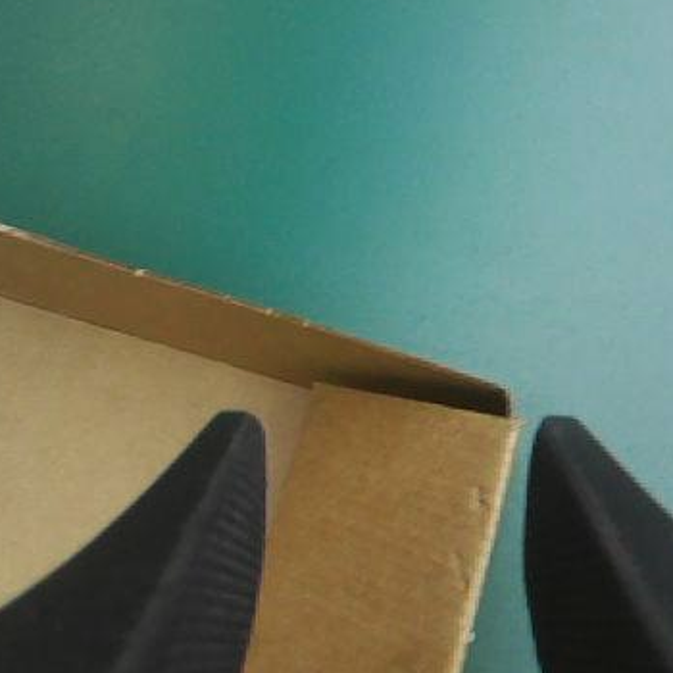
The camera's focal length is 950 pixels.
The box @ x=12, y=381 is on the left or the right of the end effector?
left
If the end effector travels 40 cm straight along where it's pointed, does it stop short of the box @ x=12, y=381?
no
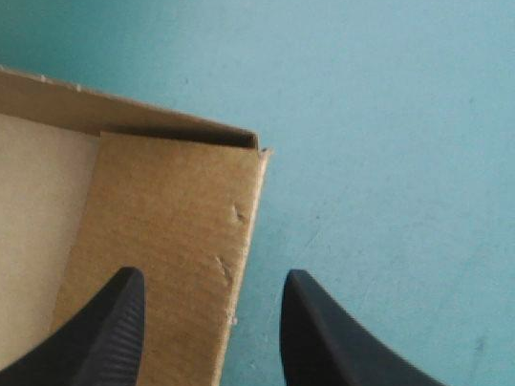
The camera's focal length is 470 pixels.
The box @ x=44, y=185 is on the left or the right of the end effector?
left
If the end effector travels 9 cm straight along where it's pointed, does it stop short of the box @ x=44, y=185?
yes
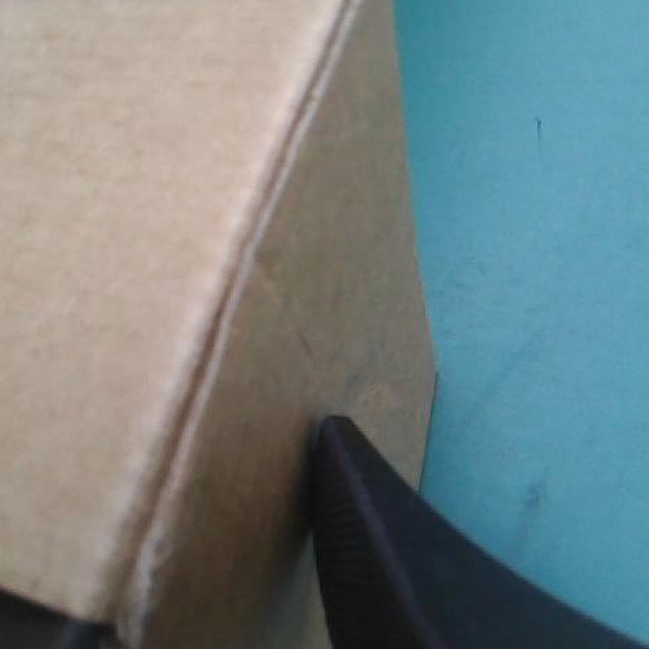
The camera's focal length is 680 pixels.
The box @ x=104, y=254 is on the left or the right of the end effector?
left
